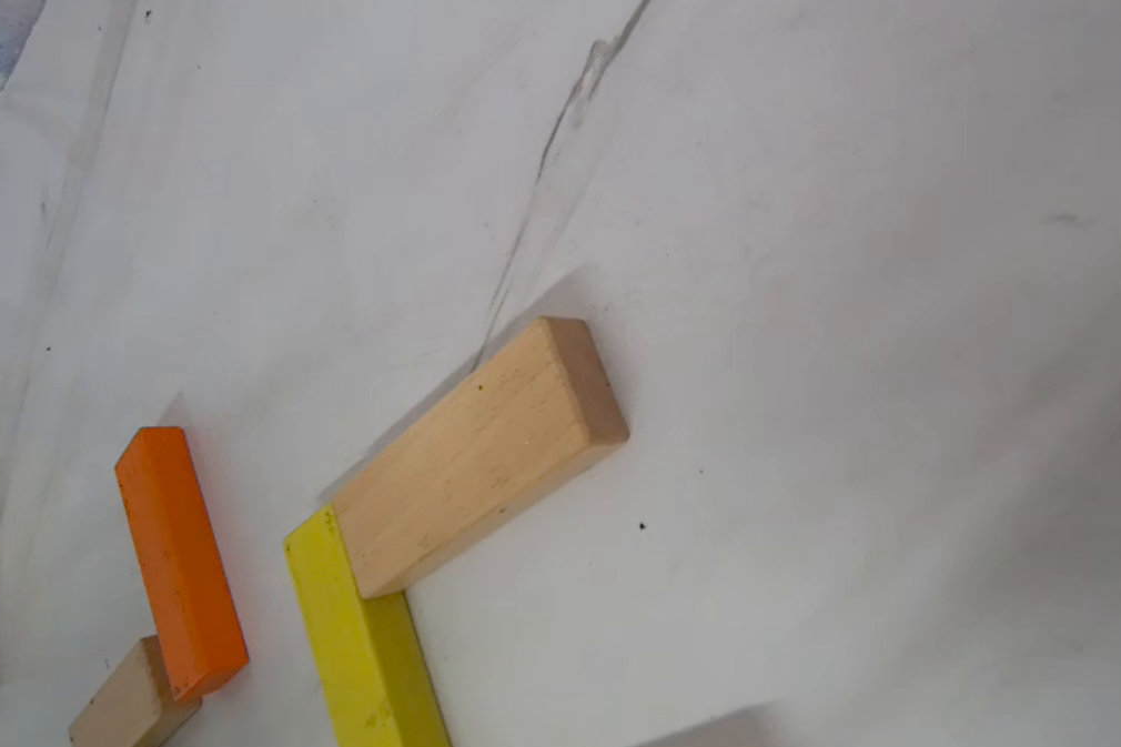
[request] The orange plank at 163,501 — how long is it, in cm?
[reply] 9.0cm
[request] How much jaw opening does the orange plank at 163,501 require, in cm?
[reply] 2.9cm
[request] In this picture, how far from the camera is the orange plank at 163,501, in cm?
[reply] 25.9cm
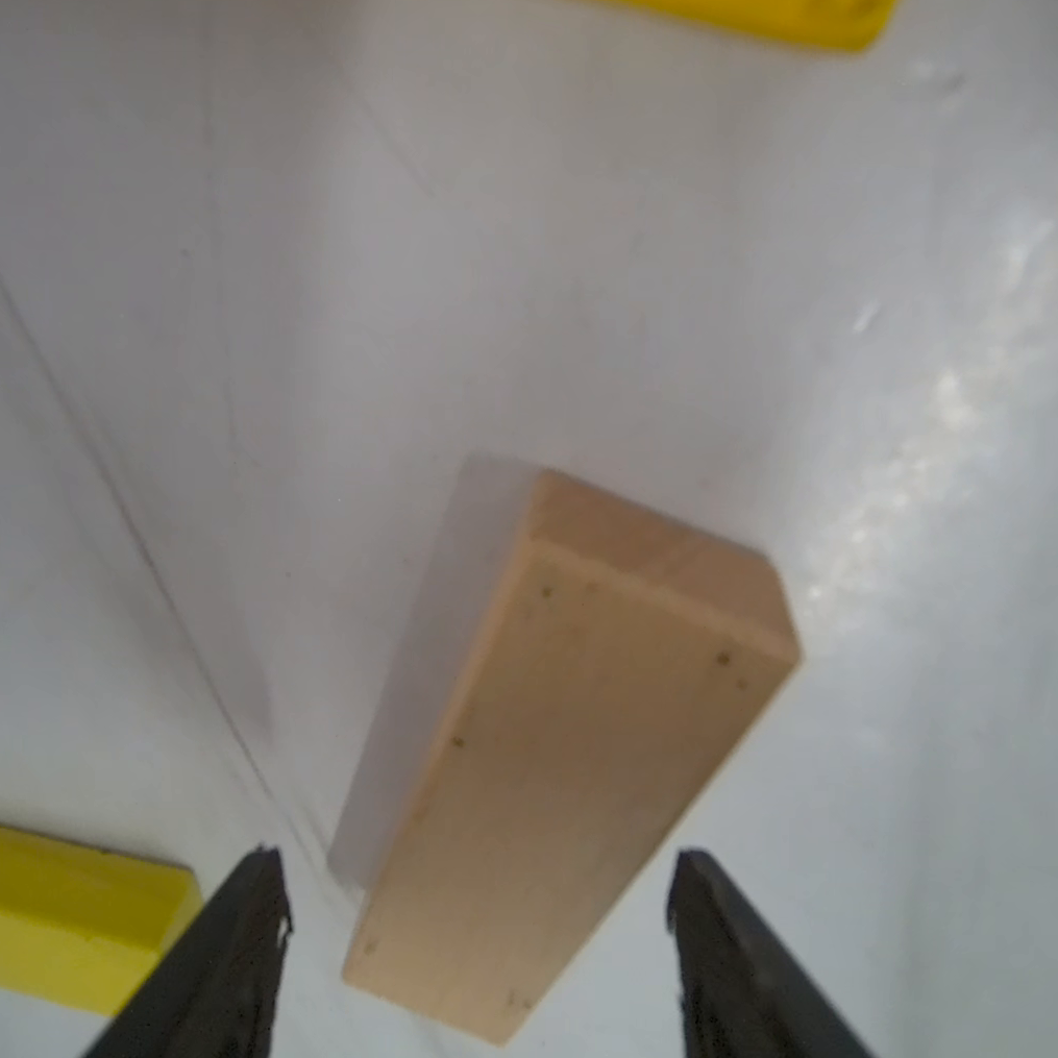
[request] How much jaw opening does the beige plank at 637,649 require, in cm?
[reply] 2.9cm
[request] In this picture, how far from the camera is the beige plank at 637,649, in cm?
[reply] 7.0cm
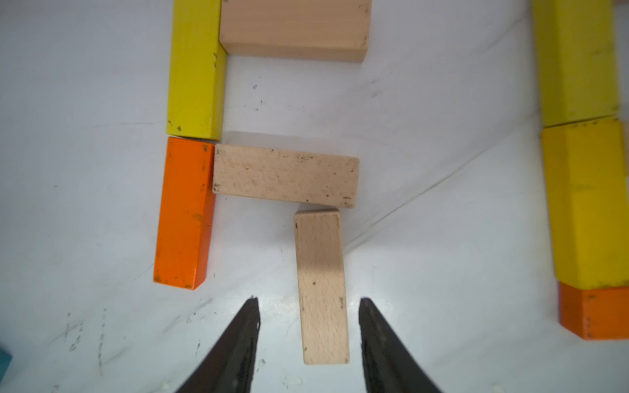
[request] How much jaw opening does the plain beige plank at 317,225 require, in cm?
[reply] 2.7cm
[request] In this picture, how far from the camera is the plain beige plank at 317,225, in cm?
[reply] 12.8cm
